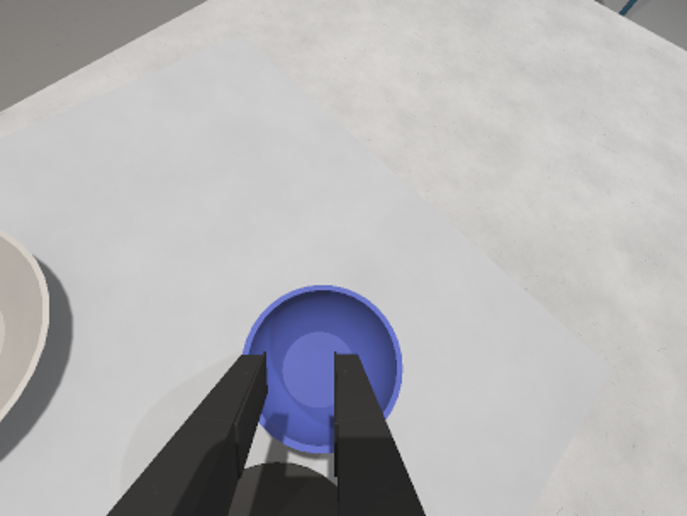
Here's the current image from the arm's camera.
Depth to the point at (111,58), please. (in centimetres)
27.9 cm.

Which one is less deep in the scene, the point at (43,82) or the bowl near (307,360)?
The bowl near (307,360).

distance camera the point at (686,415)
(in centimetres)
22.8 cm.

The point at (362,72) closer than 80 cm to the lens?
Yes.

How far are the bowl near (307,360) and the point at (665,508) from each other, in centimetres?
22.5 cm.

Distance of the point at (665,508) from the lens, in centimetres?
20.2 cm.

